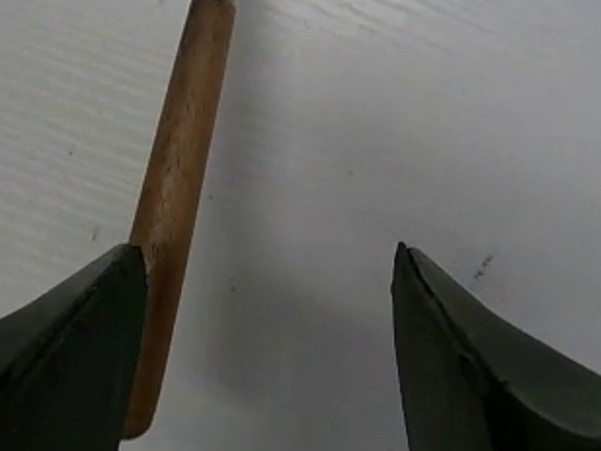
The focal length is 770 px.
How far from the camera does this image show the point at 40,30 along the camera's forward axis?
0.691 ft

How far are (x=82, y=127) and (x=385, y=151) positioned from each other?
0.086m

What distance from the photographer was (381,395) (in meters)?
0.232

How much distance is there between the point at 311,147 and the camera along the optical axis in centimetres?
21.5

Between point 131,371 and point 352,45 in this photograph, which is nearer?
point 131,371

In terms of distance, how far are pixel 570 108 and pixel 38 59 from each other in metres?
0.149

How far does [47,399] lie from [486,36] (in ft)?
0.512

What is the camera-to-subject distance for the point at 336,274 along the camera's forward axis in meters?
0.223

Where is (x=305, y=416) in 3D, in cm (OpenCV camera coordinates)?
(0.1, 5.8, 23.5)

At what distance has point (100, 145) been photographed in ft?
0.714

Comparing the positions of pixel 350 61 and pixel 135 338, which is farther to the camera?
pixel 350 61

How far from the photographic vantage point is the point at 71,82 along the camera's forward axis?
0.701 feet

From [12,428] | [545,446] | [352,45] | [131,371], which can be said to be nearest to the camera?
[545,446]

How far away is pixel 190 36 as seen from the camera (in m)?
0.175

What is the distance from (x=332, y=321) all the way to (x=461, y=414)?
138 mm

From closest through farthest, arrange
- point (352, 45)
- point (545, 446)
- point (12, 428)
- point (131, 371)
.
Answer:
point (545, 446) → point (12, 428) → point (131, 371) → point (352, 45)

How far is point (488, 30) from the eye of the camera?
0.673 ft

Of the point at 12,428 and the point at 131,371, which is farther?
the point at 131,371

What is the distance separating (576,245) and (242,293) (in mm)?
97

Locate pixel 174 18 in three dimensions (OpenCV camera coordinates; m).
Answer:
(-0.035, -0.057, 0.208)

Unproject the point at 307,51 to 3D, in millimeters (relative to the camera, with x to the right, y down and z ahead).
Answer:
(2, -48, 209)

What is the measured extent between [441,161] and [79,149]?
0.103 metres

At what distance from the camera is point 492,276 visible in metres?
0.222
